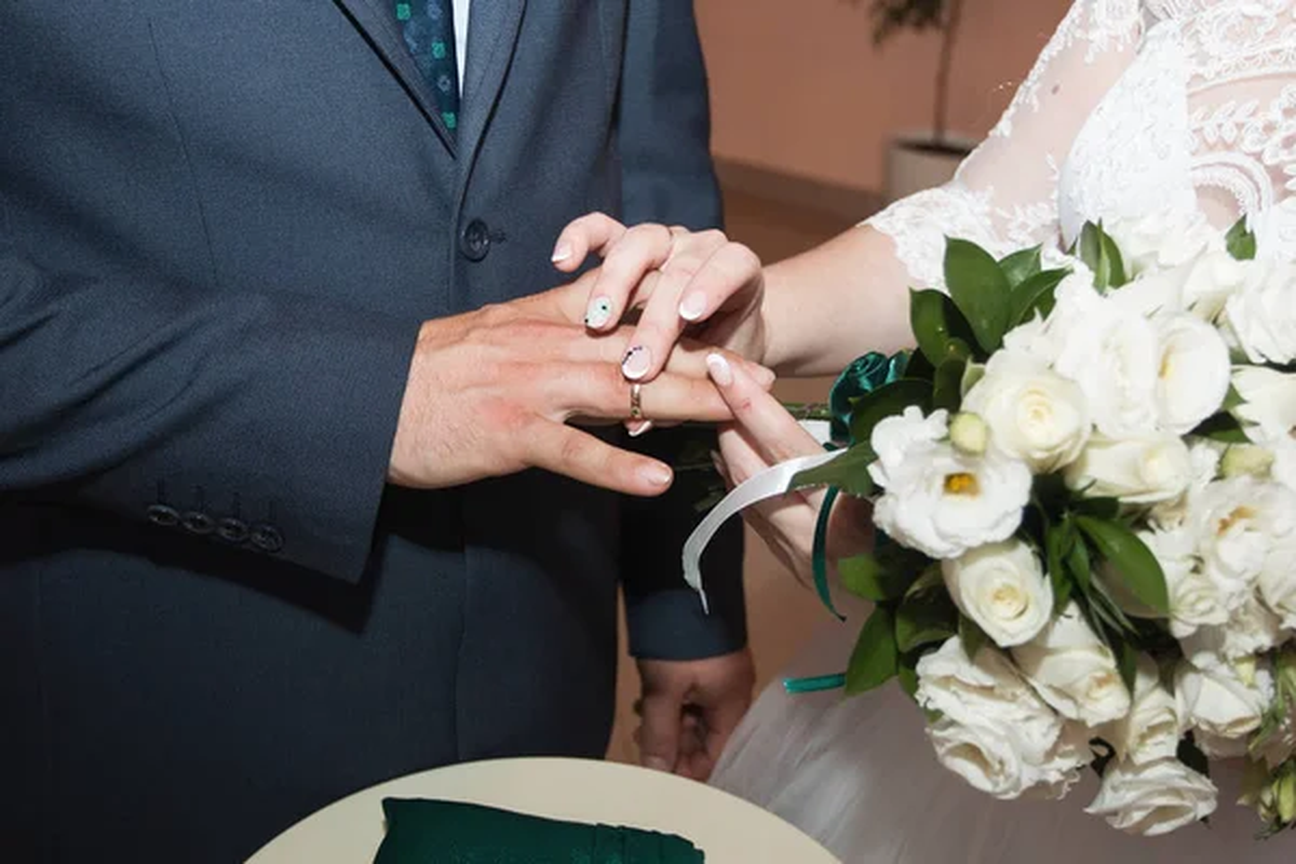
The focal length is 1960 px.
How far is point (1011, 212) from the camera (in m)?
1.297
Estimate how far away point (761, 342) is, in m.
1.251
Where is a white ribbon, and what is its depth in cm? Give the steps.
Position in the image: (744, 502)
Edges: (685, 564), (826, 430)
Span in pixels = sqrt((826 - 685)**2 + (564 - 430)**2) = 195 px
Real span ~ 9.9 cm
Depth = focal length * real span / span in pixels = 1960 * 9.9 / 195 = 99.5 cm
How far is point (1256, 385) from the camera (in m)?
0.874
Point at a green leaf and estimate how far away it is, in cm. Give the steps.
Position in the image: (979, 290)
Edges: (957, 240), (999, 346)
Span in pixels = sqrt((999 - 957)**2 + (346 - 240)**2) = 114 px
Real span ~ 5.2 cm
Depth = focal length * real span / span in pixels = 1960 * 5.2 / 114 = 89.4 cm
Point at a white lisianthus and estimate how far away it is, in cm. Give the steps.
Position in the image: (942, 491)
Edges: (873, 450), (1020, 523)
Span in pixels = sqrt((1020 - 873)**2 + (523 - 450)**2) = 164 px
Real span ~ 7.0 cm
Depth = focal length * real span / span in pixels = 1960 * 7.0 / 164 = 83.7 cm
